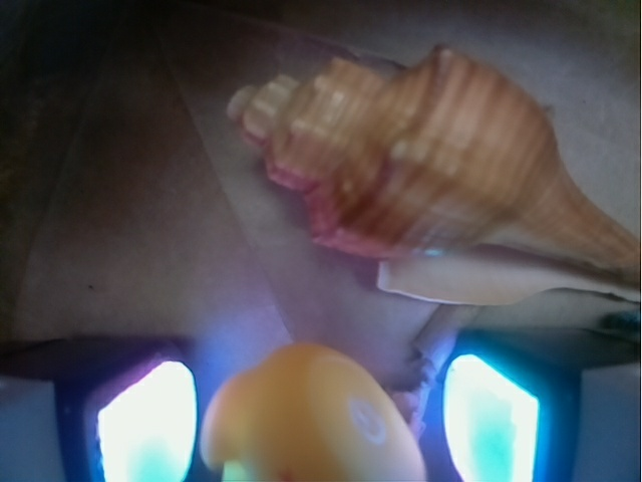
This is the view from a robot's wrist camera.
how far pixel x=40, y=283 from pixel x=235, y=209
(Unit: millimeters) A rough figure will do. Return JSON. -> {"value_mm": 46}
Tell me if pixel x=99, y=61 is nearer to the camera than 30 mm. Return JSON. -> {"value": false}
From where this photo was taken, how far away is pixel x=89, y=179, in millimeters? A rough figure will do. Return JSON. -> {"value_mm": 65}
What is the distance between pixel x=99, y=61 and pixel x=300, y=323, measured point to point, in millimeters? A rough figure will do. Return JSON. -> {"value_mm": 67}
Tell me the distance from the viewpoint to pixel x=582, y=74. (Unit: millimeters) A rough figure will do. Return JSON. -> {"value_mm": 54}
